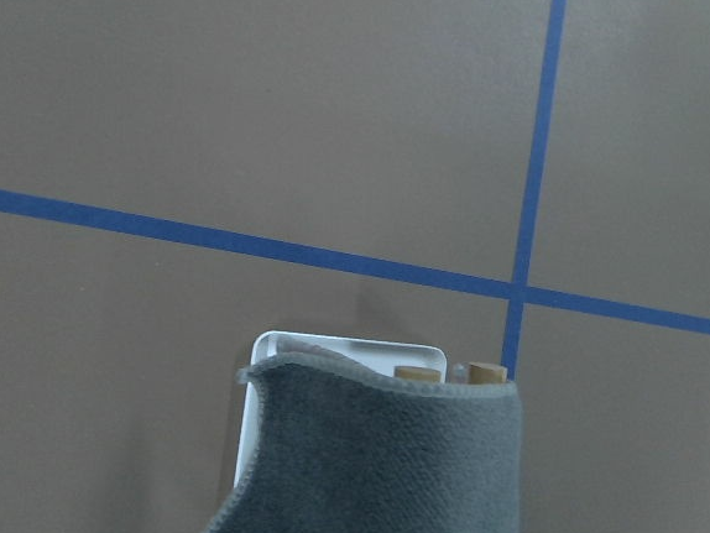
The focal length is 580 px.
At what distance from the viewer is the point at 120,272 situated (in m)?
0.277

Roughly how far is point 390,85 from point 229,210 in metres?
0.113

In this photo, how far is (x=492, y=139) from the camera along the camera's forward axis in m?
0.337

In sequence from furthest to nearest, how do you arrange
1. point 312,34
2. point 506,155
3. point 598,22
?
point 598,22 > point 506,155 > point 312,34

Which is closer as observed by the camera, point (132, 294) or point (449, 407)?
point (449, 407)

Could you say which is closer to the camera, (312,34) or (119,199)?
(119,199)

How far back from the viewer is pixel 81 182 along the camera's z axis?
0.897ft

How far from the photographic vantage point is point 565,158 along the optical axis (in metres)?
0.350

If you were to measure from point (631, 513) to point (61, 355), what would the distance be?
0.339 meters

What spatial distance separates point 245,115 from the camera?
29.6 cm

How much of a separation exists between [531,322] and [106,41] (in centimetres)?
27.3

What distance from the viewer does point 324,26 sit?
31.0 centimetres

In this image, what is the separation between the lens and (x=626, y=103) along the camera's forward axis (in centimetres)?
36.5

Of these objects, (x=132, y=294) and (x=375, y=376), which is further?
(x=132, y=294)

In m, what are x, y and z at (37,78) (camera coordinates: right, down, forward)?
(-0.149, -0.089, 0.269)

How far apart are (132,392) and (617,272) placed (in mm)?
288

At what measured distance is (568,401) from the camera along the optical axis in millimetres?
345

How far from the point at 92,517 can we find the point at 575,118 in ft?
1.127

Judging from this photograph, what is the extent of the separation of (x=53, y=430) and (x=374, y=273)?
0.173 metres

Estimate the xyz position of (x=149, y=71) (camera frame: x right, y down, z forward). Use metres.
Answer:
(-0.102, -0.097, 0.284)

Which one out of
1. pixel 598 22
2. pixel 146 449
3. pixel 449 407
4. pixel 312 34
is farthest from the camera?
pixel 598 22

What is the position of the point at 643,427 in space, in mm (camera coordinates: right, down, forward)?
(181, 101, 360)

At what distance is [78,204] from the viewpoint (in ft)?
0.895
